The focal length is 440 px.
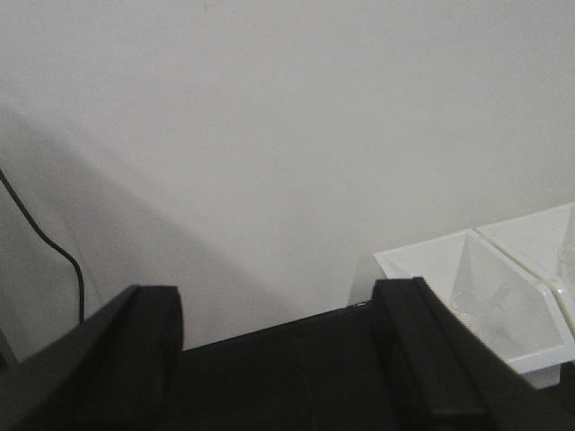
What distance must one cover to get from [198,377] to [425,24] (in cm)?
63.9

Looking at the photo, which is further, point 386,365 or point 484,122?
point 484,122

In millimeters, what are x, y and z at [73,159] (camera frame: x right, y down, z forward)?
(-317, -62, 678)

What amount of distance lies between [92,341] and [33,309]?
77.4cm

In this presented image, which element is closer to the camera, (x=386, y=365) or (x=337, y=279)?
(x=386, y=365)

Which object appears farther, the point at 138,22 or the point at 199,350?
the point at 199,350

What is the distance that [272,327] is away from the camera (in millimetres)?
781

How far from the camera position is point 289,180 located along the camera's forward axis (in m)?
0.708

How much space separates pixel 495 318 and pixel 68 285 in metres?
0.651

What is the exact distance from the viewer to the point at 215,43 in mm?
641

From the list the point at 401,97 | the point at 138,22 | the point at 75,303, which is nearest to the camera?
the point at 138,22

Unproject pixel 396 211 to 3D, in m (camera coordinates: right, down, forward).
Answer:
(0.191, 0.019, 0.735)

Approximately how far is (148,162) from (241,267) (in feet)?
0.748

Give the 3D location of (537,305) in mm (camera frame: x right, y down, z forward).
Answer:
(296, 122, 519)

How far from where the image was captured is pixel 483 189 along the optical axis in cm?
73.4

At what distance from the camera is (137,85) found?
65.2cm

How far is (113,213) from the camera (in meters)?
0.707

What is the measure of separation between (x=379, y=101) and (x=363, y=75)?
0.047m

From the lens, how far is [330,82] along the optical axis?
2.188 feet

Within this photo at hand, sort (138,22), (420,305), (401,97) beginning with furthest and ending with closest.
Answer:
(401,97), (138,22), (420,305)

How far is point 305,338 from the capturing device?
0.727 meters

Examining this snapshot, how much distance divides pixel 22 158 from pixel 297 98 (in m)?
0.426

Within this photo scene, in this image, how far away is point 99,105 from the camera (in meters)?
0.657
